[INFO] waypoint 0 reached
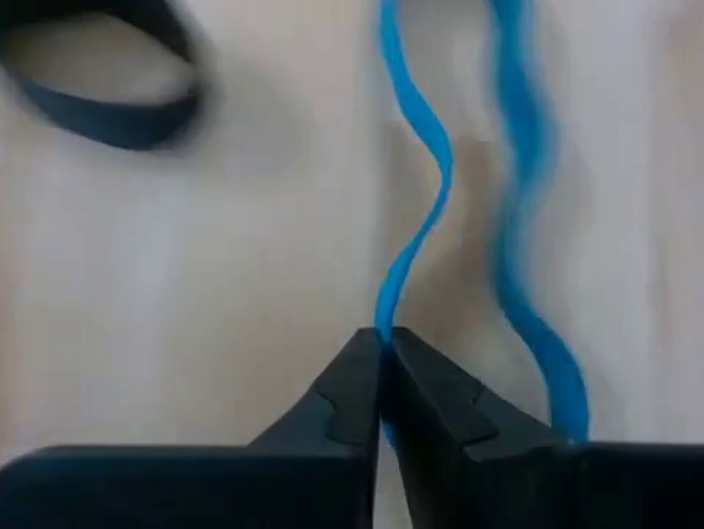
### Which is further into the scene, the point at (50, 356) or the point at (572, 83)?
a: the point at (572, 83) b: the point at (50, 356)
a: the point at (572, 83)

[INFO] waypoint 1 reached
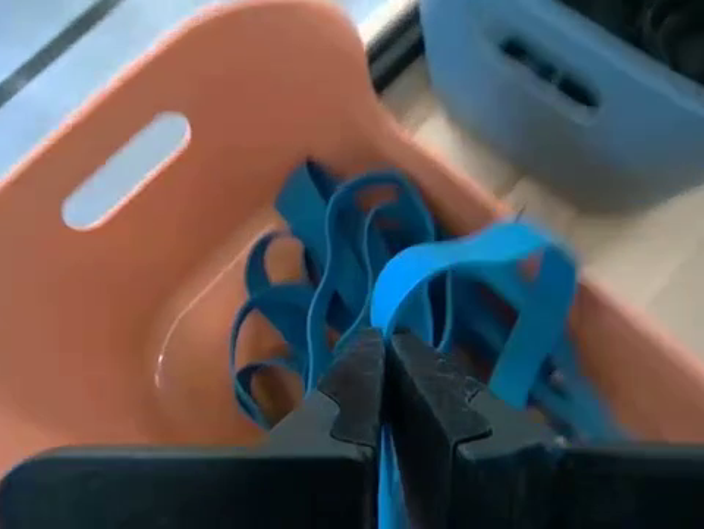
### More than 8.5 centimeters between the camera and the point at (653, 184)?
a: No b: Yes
b: Yes

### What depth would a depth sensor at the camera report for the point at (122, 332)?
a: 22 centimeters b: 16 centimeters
a: 22 centimeters

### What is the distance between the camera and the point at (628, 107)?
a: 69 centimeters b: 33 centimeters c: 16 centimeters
c: 16 centimeters

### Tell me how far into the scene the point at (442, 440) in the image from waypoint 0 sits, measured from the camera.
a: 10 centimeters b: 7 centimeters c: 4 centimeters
b: 7 centimeters

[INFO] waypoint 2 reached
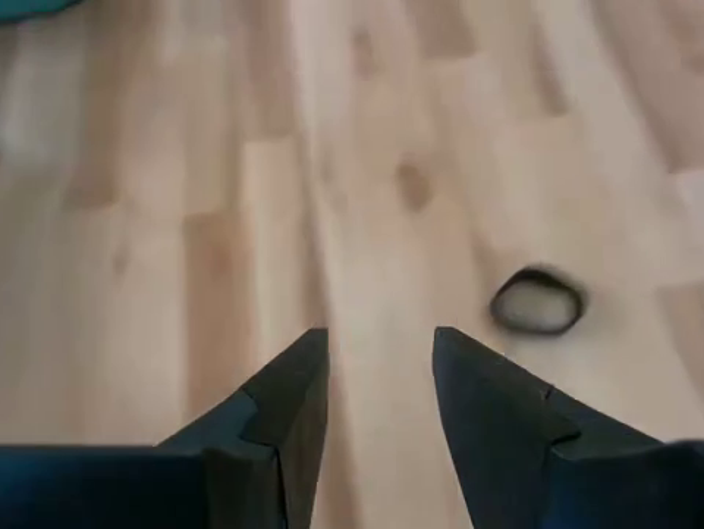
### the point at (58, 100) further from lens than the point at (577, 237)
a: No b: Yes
b: Yes

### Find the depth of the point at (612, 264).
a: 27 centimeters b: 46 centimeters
a: 27 centimeters

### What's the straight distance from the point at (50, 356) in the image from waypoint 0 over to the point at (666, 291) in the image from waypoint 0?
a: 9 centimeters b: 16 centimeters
b: 16 centimeters

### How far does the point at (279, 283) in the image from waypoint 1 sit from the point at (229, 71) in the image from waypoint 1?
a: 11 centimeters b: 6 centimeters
a: 11 centimeters

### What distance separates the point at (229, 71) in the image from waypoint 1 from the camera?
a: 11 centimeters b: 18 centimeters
b: 18 centimeters

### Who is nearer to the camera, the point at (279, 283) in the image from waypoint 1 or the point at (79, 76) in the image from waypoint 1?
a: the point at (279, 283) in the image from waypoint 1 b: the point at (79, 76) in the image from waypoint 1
a: the point at (279, 283) in the image from waypoint 1

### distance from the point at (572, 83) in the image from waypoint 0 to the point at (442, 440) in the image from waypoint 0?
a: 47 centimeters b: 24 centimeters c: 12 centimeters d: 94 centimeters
c: 12 centimeters

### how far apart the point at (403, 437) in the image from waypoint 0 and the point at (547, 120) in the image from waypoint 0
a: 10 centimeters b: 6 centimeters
a: 10 centimeters

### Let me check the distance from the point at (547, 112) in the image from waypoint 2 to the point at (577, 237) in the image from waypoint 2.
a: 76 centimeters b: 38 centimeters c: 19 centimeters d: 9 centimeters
d: 9 centimeters

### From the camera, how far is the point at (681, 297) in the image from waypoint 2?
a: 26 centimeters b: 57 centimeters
a: 26 centimeters

